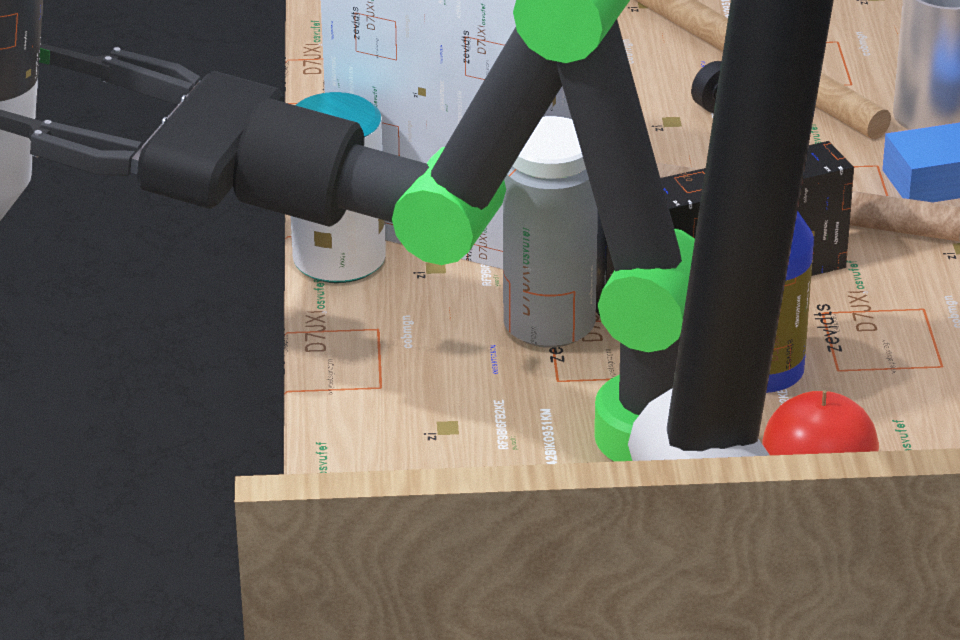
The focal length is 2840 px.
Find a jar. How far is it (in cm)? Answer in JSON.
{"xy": [549, 240], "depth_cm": 188.0}
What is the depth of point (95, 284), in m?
3.209
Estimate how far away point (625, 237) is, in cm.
174.2
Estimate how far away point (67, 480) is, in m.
2.914
